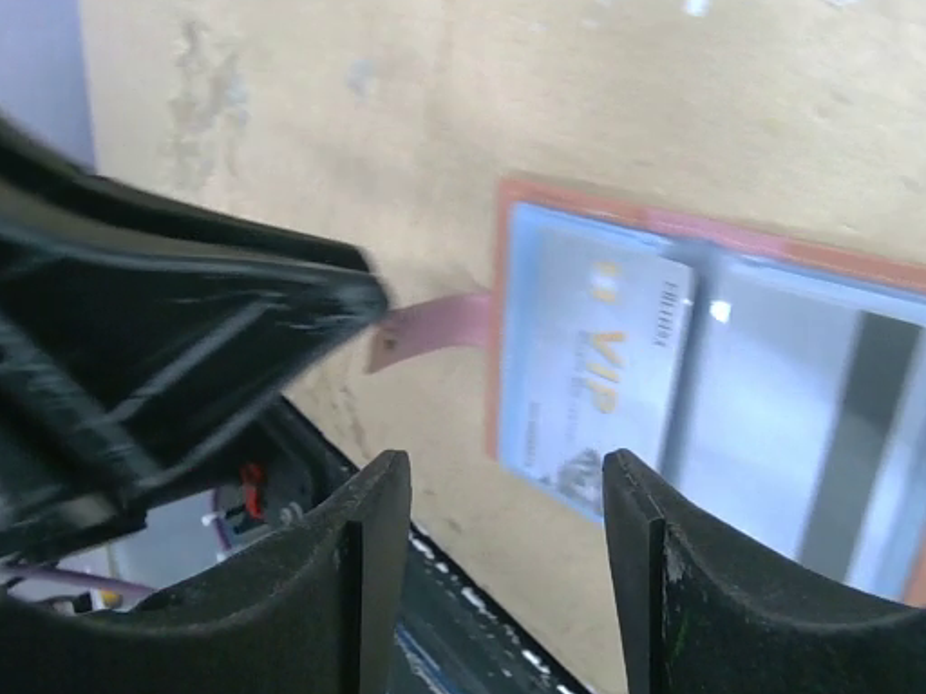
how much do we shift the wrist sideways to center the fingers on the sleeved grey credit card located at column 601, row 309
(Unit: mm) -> 29mm to the right.
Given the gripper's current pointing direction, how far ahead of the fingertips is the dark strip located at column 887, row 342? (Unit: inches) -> About 1.1in.
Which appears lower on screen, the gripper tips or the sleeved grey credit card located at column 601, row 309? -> The gripper tips are lower in the picture.
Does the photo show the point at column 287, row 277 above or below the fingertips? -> In the photo, the point at column 287, row 277 is above the fingertips.
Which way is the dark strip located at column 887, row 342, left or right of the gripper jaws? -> Right, as far as I can tell.
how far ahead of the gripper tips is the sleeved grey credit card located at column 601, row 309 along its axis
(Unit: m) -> Roughly 0.073m ahead of the tips.
